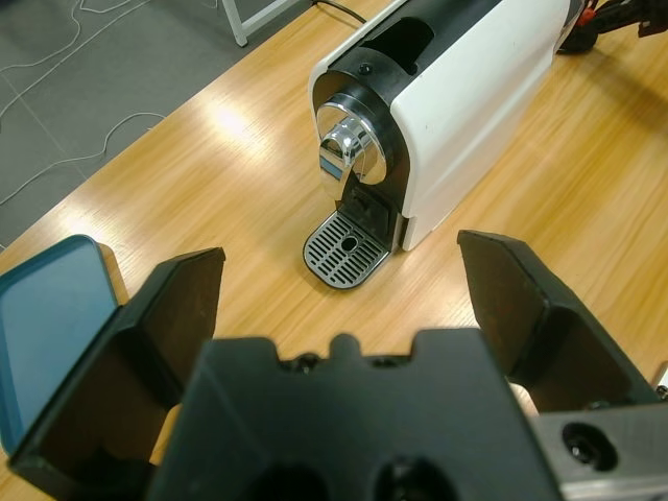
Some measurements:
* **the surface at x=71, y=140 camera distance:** 4.8 feet
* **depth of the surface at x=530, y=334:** 0.3 feet
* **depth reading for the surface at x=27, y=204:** 4.4 feet
